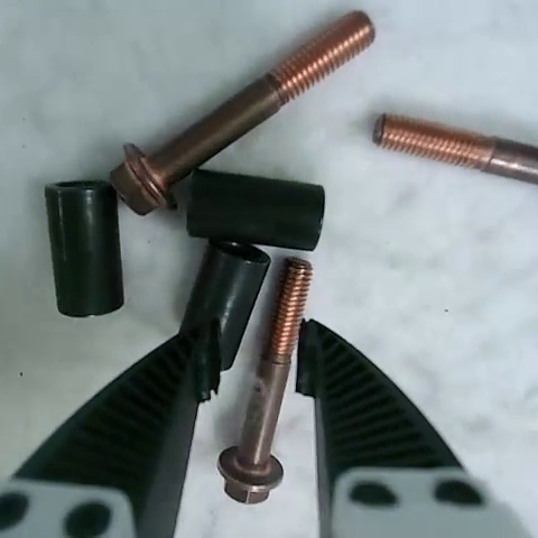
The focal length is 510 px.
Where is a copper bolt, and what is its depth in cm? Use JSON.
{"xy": [145, 178], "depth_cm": 13.4}
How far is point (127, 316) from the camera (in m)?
0.163
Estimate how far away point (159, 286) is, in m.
0.160
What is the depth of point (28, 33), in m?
0.147
